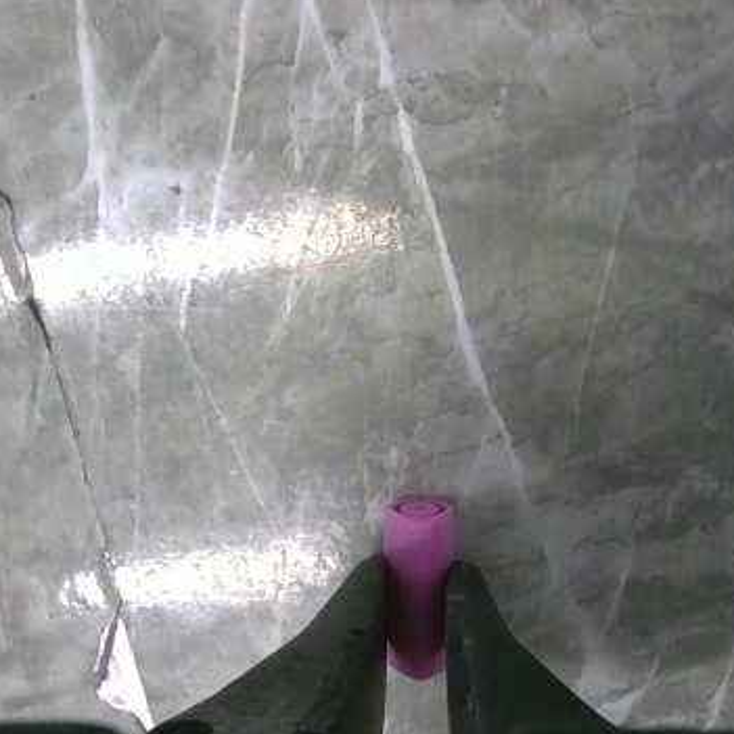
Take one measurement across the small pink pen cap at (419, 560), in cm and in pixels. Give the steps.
True span ≈ 3.3 cm
Edge pixels: (419, 496), (419, 678)
Span in the image = 678 - 496 = 182 px
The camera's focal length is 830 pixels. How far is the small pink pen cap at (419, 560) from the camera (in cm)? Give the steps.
Depth = focal length · true span / span in the image = 830 · 3.3 / 182 = 15.0 cm
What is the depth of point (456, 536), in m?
0.149
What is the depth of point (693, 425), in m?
0.140
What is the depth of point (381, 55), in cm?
12.5
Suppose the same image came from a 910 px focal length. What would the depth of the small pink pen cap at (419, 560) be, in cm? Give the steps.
Depth = focal length · true span / span in the image = 910 · 3.3 / 182 = 16.5 cm
